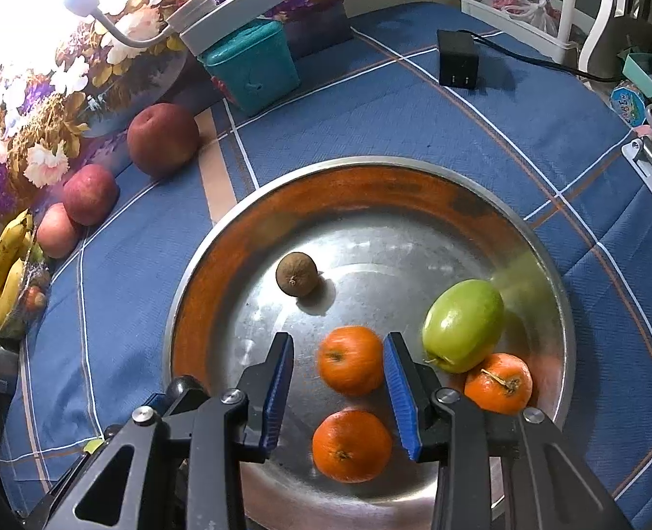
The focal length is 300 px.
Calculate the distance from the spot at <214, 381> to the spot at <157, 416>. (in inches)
4.4 inches

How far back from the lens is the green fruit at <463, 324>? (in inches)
4.9 inches

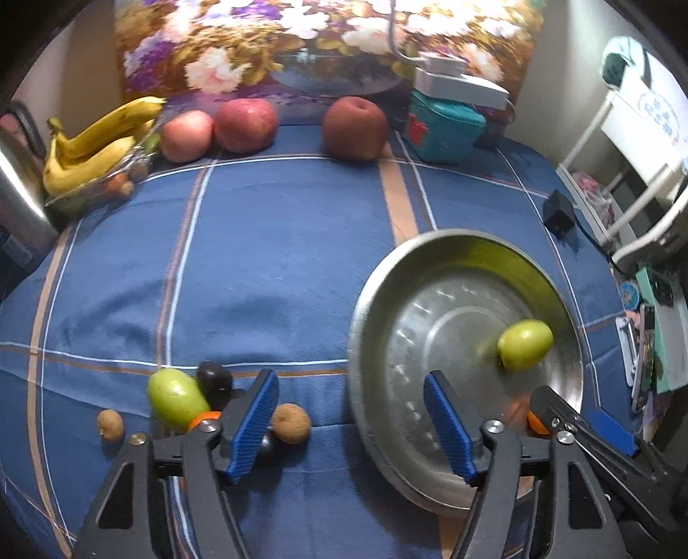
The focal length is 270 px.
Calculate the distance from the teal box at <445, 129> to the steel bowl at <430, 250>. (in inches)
6.9 inches

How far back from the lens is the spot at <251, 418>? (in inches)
3.3 inches

